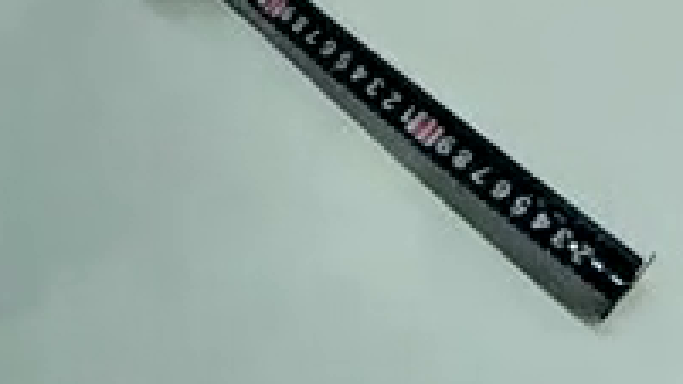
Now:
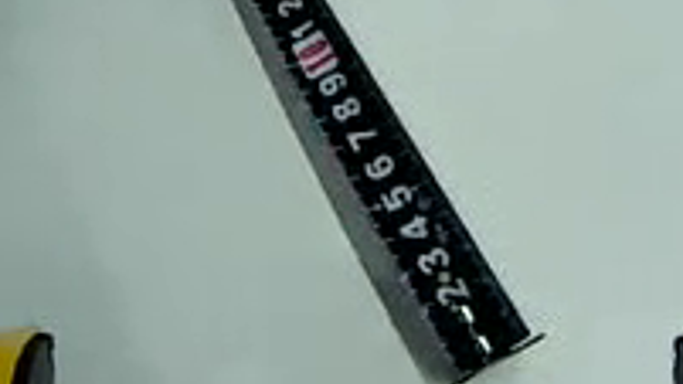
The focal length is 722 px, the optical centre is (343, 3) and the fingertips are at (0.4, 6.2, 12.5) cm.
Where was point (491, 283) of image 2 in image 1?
[606, 238]
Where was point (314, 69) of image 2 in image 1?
[428, 139]
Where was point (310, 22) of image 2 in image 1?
[412, 106]
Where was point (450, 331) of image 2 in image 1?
[594, 279]
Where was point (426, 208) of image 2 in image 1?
[543, 205]
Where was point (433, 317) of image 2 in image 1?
[578, 274]
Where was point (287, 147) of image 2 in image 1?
[425, 200]
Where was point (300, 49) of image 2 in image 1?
[412, 128]
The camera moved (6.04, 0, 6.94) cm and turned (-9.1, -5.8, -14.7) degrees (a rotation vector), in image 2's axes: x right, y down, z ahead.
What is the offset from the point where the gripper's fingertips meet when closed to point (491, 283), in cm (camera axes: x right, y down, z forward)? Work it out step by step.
In image 1: (606, 238)
Lens distortion: too large to triangulate
Depth by eye ≈ 16.8 cm
Right of the camera ≈ 3.7 cm
Down from the camera ≈ 7.0 cm
From the fingertips = (right, down, depth) − fingertips = (3.7, 7.0, 16.8) − (0.4, 6.2, 12.5) = (3.3, 0.8, 4.3) cm
Is that point where the fingertips would close? no
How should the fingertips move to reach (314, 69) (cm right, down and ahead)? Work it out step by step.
In image 1: (428, 139)
Lens distortion: small
Without the rotation = (428, 139) rotated by (9.1, 5.8, 14.7) degrees = (477, 51)
Parallax in x = 477 − 314 = 163 px
Pixels from centre = 477 − 343 = 134 px
Depth = (focal length × move right − pixels from centre × move ahead) / parallax = (722 × 6.04 − 134 × 6.94) / 163 = (4360.88 − 929.96) / 163 = 3430.92 / 163 = 21.0 cm
Right of the camera = (x − centre x) × depth / focal length = (314 − 343) × 21.0 / 722 = -0.8 cm
Down from the camera = (y − centre y) × depth / focal length = (69 − 3) × 21.0 / 722 = 1.9 cm
From the fingertips = (right, down, depth) − fingertips = (-0.8, 1.9, 21.0) − (0.4, 6.2, 12.5) = (-1.2, -4.3, 8.5) cm
Is that point where the fingertips would close? no
